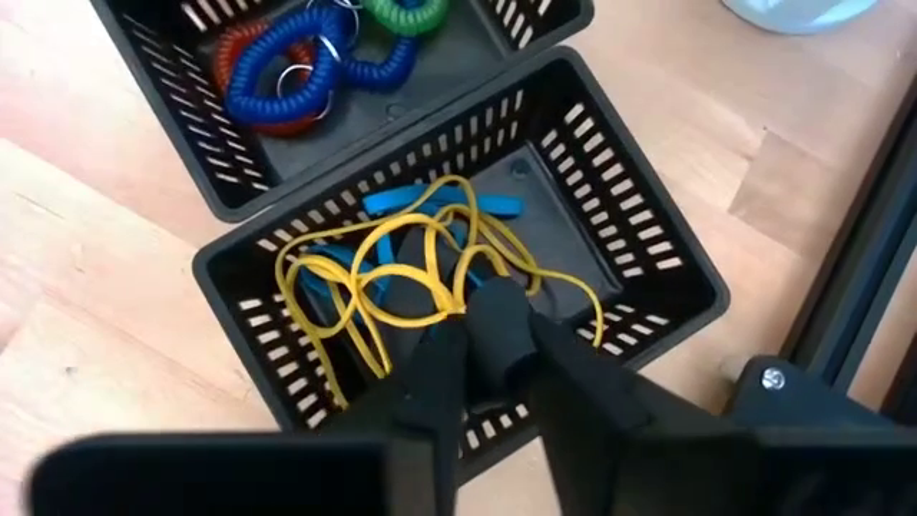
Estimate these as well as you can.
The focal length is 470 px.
Operator: Give the straight-line distance between the black slotted basket at (629, 245) and the tool tip. [inches] Just the number.
Robot: 4.3
